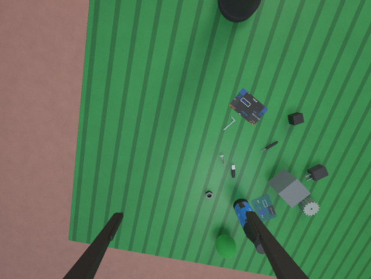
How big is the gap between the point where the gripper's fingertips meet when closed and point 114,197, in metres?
0.407

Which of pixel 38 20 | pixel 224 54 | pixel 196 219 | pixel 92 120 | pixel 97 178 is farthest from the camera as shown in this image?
pixel 38 20

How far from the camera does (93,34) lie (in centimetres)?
38.7

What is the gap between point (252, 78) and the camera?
418 mm

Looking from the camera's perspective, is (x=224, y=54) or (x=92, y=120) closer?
(x=224, y=54)

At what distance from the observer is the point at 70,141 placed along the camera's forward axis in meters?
1.188

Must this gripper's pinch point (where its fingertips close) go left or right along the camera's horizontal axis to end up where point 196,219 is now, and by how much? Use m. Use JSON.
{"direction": "right", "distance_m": 0.035}

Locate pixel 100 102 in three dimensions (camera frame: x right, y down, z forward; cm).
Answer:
(-20.8, -9.1, 42.6)

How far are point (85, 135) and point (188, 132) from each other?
265 millimetres

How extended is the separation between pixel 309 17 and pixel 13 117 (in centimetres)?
160.5

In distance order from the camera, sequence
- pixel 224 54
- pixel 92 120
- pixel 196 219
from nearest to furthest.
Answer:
1. pixel 224 54
2. pixel 92 120
3. pixel 196 219

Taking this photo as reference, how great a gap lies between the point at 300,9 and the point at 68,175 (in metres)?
1.508

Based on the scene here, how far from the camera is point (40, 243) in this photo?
4.601 feet

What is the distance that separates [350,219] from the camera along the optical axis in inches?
20.83

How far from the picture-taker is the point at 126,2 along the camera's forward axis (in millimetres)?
373

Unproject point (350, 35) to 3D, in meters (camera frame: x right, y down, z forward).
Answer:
(0.380, -0.239, 0.397)

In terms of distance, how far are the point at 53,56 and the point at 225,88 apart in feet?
3.800

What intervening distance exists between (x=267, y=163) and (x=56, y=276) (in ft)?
6.649

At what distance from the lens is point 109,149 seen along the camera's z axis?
0.458 meters

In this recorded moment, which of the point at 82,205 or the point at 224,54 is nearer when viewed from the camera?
the point at 224,54

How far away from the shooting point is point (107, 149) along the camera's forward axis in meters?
0.458

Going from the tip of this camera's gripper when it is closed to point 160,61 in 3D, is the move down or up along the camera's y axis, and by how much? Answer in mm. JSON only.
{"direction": "up", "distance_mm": 249}

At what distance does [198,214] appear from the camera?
515 millimetres

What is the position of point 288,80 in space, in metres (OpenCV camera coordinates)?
(0.250, -0.144, 0.420)

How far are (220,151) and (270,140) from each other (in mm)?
136

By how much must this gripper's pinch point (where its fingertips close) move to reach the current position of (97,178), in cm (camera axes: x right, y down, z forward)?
(-24.1, 4.2, 32.3)
